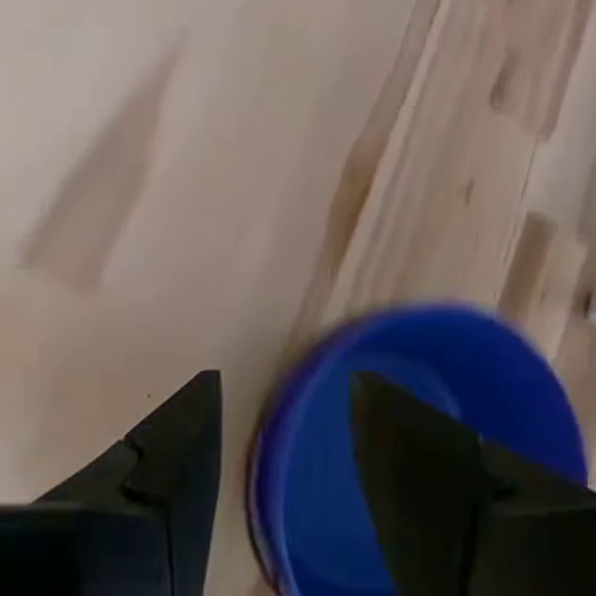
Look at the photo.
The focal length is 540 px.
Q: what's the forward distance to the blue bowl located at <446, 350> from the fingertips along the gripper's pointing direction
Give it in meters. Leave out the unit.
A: 0.082
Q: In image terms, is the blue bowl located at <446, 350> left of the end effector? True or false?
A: false
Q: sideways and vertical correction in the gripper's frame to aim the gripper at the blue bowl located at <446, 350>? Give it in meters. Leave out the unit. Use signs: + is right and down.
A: (0.066, 0.031)
